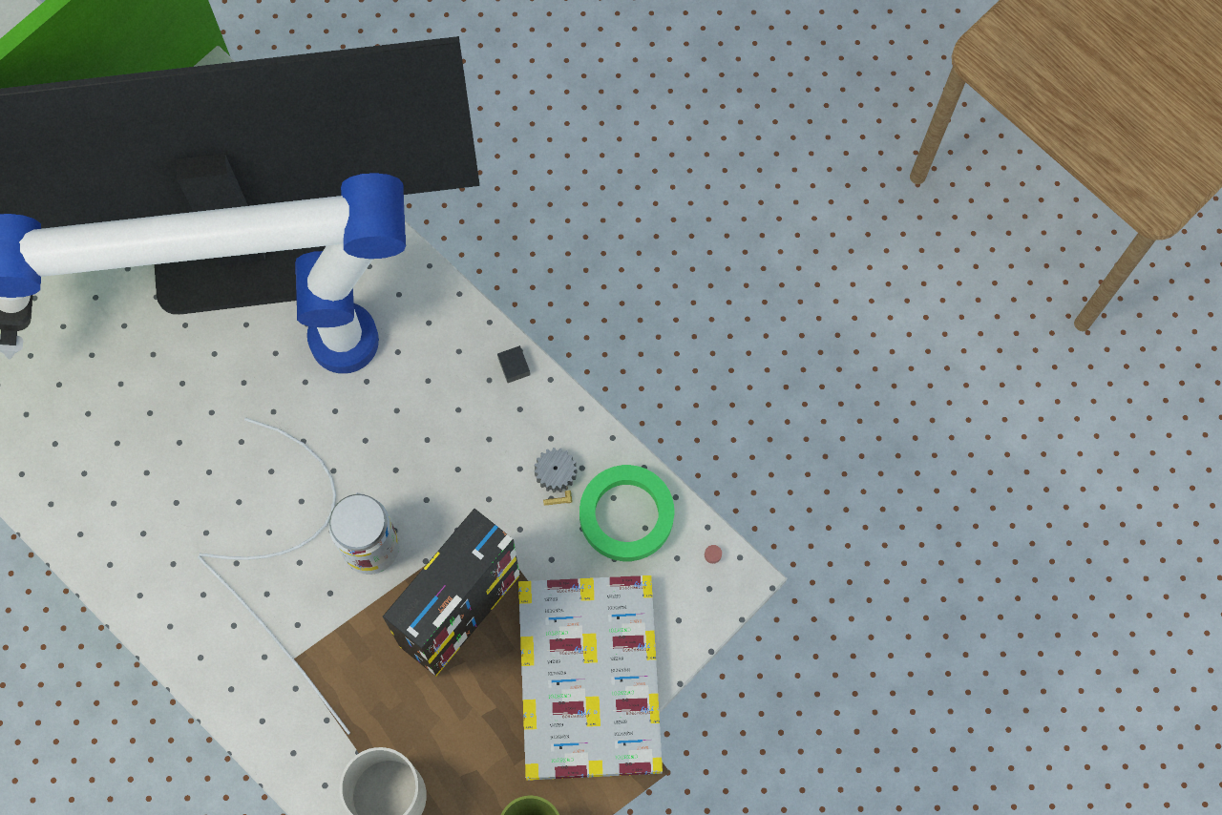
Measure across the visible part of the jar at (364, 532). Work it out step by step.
Physical size ≈ 6.6 cm
Opposite edges: (337, 547), (390, 520)
Size in pixels = √((390 − 337)² + (547 − 520)²) = 59 px
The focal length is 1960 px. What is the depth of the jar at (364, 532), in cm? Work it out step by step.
Depth = focal length × physical size / size in pixels = 1960 × 6.6 / 59 = 219.3 cm
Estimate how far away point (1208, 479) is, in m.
3.261
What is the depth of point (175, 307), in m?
2.410
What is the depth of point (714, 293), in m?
3.346
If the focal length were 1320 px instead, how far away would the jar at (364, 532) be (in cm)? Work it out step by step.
Depth = focal length × physical size / size in pixels = 1320 × 6.6 / 59 = 147.7 cm
